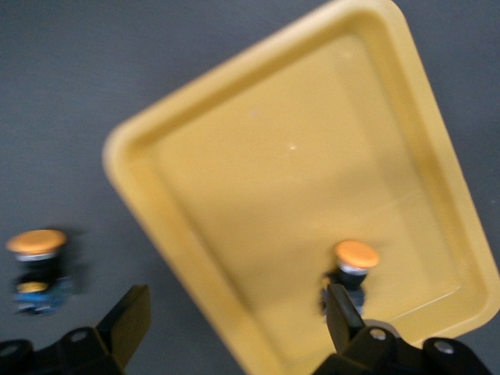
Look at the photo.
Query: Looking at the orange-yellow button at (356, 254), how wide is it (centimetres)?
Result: approx. 3.9 centimetres
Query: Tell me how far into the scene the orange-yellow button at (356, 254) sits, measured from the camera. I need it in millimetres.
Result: approx. 281 millimetres
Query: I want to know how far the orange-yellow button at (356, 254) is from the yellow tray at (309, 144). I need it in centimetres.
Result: approx. 11.1 centimetres
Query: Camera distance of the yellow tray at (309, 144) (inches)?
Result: approx. 10.8 inches
